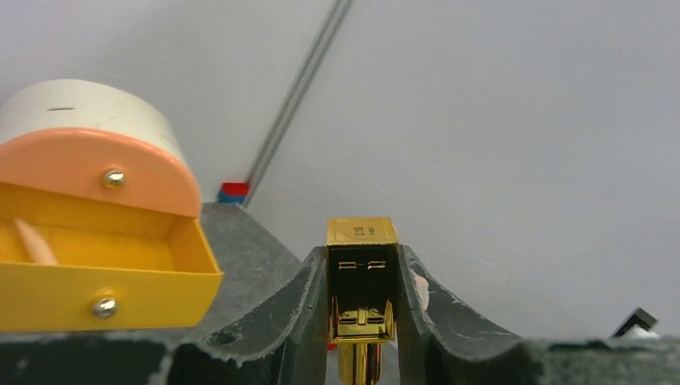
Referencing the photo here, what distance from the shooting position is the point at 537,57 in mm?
710

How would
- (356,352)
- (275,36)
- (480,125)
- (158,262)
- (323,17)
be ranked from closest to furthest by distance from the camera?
1. (356,352)
2. (158,262)
3. (480,125)
4. (275,36)
5. (323,17)

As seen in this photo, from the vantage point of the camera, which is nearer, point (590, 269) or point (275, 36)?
point (590, 269)

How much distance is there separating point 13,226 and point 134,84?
0.312 metres

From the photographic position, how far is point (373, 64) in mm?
887

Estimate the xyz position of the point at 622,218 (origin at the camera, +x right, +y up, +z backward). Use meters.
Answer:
(0.459, -0.043, -0.640)

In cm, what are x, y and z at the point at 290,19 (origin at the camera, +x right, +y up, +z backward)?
(-9.9, 35.1, -86.2)

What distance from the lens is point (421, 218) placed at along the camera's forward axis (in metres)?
0.828

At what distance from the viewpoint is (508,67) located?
2.424 ft

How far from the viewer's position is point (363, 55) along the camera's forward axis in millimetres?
900

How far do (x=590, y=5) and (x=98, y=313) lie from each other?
813 millimetres

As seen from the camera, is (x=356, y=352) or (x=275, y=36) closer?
(x=356, y=352)

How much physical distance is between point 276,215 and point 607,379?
3.324ft

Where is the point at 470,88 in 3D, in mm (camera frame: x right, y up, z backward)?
(248, 197, -776)

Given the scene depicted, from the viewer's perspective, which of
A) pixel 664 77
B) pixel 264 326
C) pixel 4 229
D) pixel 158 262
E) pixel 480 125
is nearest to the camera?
pixel 264 326

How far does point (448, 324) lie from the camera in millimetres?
78

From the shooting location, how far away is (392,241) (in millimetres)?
131

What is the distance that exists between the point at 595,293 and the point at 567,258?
70 millimetres

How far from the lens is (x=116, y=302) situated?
1.346ft

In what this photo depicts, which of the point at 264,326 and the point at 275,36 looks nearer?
the point at 264,326

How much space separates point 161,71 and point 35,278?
1.504 ft

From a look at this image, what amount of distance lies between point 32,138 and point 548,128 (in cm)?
72.0

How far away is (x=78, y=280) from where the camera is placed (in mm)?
387
